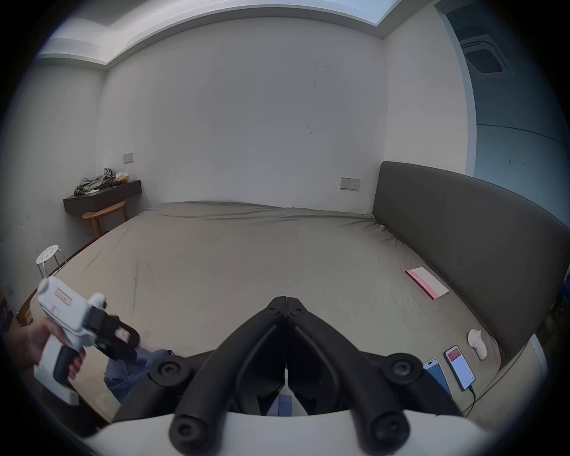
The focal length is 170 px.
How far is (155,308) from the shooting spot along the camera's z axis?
0.381m

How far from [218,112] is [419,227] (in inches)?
64.43

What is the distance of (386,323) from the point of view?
0.405 m

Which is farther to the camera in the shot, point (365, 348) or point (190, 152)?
point (190, 152)

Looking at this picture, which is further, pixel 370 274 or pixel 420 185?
pixel 420 185

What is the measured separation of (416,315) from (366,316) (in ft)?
0.663

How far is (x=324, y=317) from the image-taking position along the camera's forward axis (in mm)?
441

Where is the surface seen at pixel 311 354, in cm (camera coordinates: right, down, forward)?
(1.3, 5.9, 6.4)

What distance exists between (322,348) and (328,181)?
1.389 meters

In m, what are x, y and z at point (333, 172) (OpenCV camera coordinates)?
(0.403, -0.455, 1.301)

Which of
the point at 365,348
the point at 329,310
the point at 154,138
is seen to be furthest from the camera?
the point at 154,138

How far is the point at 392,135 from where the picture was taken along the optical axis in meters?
1.081

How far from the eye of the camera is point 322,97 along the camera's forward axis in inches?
41.45

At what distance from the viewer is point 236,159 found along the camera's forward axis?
1245mm

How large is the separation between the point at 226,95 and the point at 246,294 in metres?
1.413

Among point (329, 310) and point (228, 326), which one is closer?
point (228, 326)

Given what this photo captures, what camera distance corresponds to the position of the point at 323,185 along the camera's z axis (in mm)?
1345

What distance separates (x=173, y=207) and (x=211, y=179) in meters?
0.407

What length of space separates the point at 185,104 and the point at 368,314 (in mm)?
1818

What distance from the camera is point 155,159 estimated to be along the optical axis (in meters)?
1.195

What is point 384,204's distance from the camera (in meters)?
1.177

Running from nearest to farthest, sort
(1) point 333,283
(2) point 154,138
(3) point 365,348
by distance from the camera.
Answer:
(3) point 365,348 → (1) point 333,283 → (2) point 154,138

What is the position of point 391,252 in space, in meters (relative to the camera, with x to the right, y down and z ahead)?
(0.595, 0.132, 0.816)
